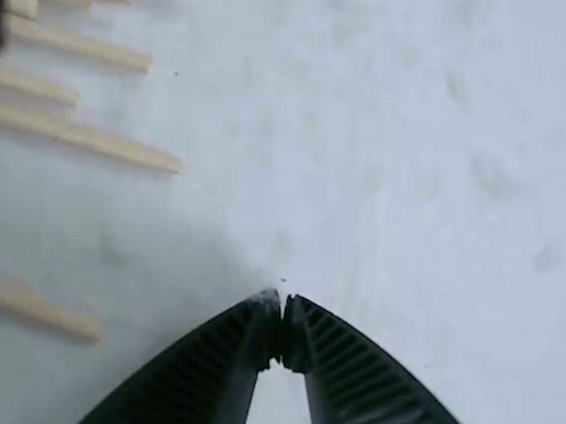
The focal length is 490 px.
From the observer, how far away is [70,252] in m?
0.140

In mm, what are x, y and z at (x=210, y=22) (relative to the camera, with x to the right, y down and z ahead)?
(-22, -57, 153)

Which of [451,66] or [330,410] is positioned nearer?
[330,410]

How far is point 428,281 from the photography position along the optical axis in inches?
6.74

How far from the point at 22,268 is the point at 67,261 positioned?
1.1 centimetres

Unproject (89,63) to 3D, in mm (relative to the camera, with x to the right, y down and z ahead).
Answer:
(-54, -42, 143)

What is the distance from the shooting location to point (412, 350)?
0.168m

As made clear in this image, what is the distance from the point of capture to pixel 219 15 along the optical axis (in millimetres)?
154

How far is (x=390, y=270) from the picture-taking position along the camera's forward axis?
6.59 inches

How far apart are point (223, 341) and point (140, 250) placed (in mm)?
48

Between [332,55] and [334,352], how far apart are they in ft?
0.331

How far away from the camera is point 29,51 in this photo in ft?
0.454

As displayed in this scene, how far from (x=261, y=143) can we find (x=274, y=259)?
0.121ft

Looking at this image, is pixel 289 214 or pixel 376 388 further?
pixel 289 214

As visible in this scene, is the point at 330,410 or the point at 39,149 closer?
the point at 330,410

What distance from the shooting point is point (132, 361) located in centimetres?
14.3

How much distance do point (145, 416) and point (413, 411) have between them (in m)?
0.048

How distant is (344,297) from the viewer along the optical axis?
162 mm

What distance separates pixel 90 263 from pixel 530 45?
17.1cm

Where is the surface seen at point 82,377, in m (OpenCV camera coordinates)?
(-0.055, 0.046, 0.139)

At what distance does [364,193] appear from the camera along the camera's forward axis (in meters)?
0.166
